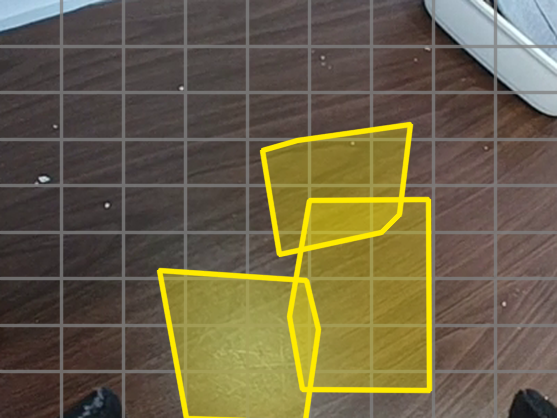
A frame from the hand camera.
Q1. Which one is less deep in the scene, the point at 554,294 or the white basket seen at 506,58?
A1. The point at 554,294

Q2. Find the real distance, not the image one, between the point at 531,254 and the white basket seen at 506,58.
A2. Approximately 21.6 cm

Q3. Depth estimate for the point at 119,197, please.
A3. Approximately 32.6 cm

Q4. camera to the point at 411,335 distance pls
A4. Approximately 32.8 cm

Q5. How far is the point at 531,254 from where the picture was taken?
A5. Approximately 38.7 cm

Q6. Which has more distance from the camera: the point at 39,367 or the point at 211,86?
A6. The point at 211,86

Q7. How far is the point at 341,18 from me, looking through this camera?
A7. Approximately 46.9 cm

